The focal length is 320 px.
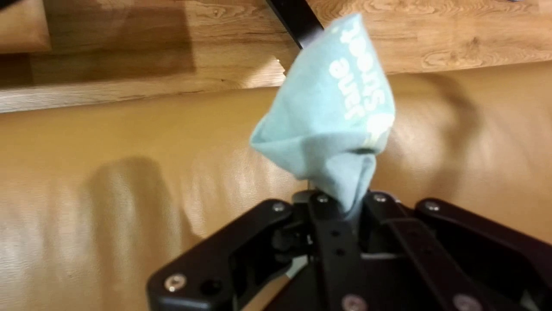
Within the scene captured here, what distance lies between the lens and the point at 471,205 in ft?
1.380

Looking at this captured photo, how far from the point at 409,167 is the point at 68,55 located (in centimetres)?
72.3

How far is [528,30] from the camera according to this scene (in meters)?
1.112

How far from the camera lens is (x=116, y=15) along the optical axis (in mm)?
717

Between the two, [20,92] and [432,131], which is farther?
[20,92]

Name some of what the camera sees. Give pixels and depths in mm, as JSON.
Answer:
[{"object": "garment", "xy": [327, 99], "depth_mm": 119}]

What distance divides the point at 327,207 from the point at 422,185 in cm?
32.2

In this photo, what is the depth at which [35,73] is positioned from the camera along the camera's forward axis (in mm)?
669

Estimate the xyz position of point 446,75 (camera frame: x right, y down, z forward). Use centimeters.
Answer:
(24.2, -11.6, 45.6)

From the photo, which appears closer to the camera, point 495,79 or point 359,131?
point 359,131

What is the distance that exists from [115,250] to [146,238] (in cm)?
2.7

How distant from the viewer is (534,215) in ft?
1.487

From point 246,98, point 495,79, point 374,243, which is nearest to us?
point 374,243

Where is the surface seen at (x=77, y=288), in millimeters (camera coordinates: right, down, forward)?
(-172, 114, 272)

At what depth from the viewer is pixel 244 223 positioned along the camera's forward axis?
111 millimetres

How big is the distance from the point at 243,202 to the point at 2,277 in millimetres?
207

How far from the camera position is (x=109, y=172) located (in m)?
0.289

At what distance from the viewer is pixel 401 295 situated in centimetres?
8.2
